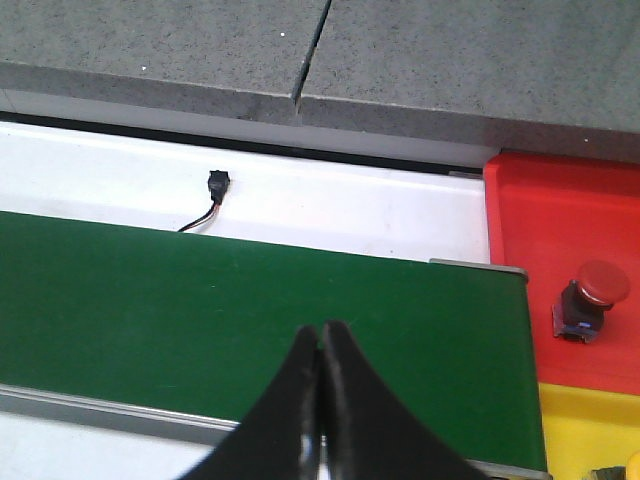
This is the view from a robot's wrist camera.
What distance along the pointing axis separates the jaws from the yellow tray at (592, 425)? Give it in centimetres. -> 19.7 centimetres
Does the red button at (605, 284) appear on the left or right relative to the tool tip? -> right
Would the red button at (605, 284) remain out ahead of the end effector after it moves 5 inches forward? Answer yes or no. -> yes
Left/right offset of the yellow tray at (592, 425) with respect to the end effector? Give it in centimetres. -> right by 20.7 centimetres
